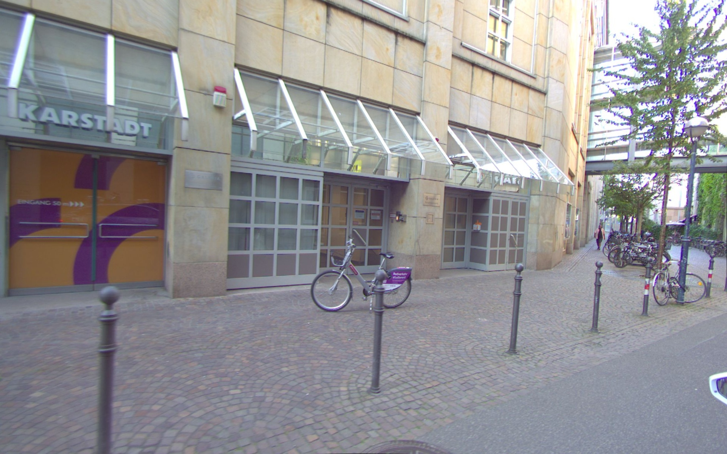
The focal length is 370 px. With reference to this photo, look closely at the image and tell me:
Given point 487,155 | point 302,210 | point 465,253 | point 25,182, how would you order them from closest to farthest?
point 25,182 → point 302,210 → point 487,155 → point 465,253

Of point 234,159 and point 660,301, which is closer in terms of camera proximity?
point 234,159

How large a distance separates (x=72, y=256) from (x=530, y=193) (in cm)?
1195

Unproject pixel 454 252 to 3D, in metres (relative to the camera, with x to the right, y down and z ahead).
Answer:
(2.82, 0.69, 11.95)

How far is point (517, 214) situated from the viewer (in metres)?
12.1

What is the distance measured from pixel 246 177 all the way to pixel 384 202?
3.91 m

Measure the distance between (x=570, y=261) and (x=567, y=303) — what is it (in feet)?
26.2

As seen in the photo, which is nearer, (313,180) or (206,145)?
(206,145)

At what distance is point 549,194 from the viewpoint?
12.4m

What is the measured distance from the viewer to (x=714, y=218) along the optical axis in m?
34.1

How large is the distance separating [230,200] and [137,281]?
6.97 ft

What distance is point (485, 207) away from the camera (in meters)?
11.2

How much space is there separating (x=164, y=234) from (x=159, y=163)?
4.12ft

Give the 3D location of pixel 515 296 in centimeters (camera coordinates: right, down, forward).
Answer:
(305, 130, 761)

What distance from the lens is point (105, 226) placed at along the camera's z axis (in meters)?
6.40

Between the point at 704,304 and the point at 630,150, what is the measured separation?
17.3 m

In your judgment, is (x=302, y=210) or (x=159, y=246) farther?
(x=302, y=210)

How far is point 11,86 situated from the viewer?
167 inches

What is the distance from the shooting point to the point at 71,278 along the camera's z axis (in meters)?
6.15

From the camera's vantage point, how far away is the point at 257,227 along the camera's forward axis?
7282 millimetres

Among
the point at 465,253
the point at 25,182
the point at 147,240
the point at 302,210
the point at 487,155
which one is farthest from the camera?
the point at 465,253

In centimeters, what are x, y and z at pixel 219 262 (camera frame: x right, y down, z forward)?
(-254, 55, 647)

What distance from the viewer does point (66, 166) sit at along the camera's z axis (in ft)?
19.8
